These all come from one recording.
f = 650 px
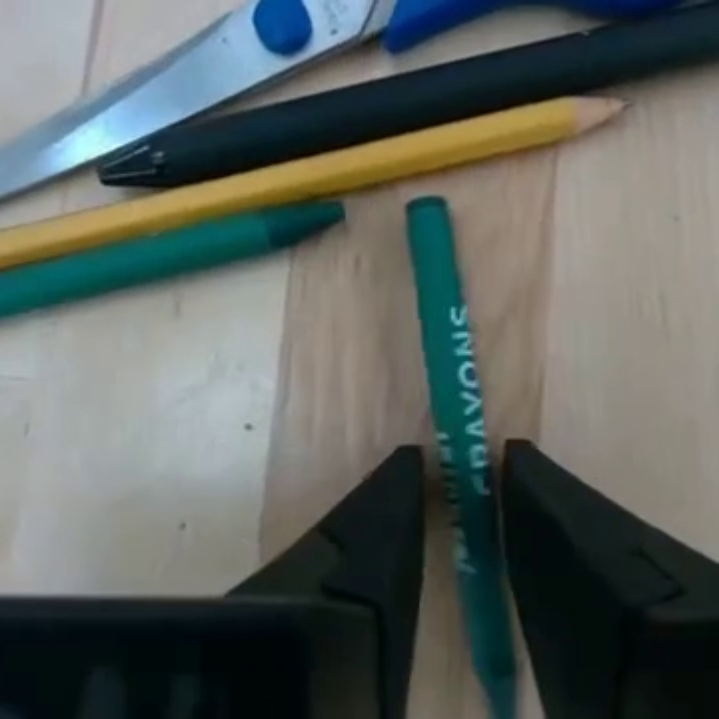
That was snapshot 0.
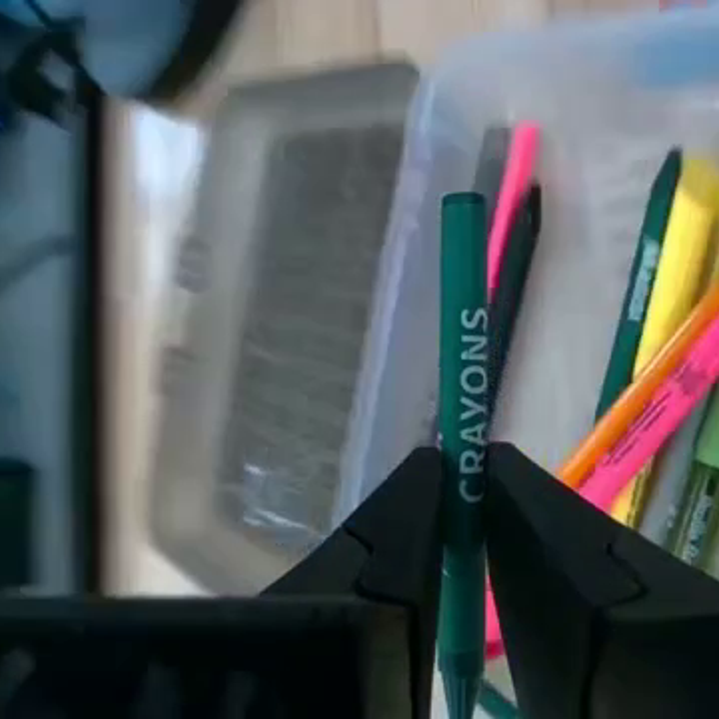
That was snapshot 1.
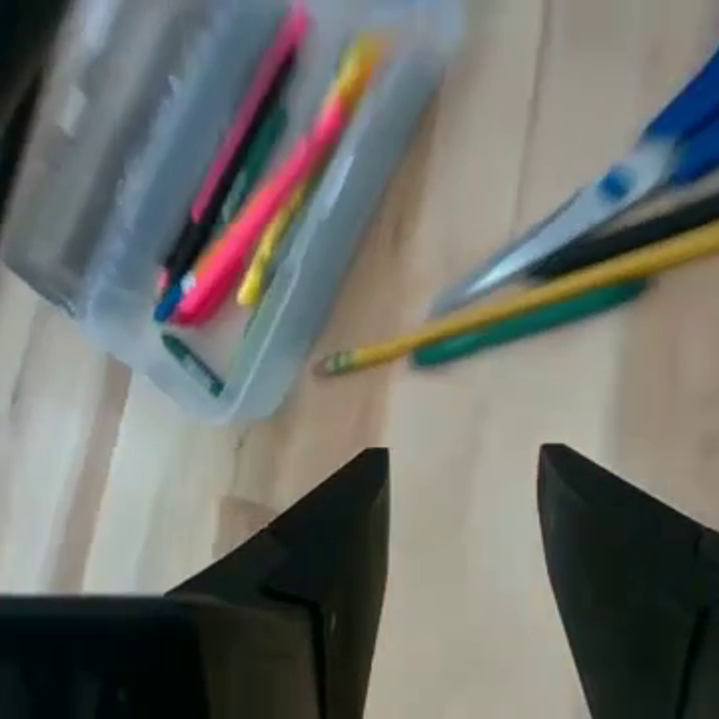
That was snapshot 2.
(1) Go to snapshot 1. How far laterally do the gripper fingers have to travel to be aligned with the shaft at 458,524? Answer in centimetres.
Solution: left 0.3 cm
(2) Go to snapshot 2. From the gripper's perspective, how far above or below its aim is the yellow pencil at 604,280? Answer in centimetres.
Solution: up 1.0 cm
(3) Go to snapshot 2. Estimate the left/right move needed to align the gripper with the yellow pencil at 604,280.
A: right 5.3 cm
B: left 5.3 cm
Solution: A
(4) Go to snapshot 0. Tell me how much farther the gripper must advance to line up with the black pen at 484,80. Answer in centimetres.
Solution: 0.6 cm
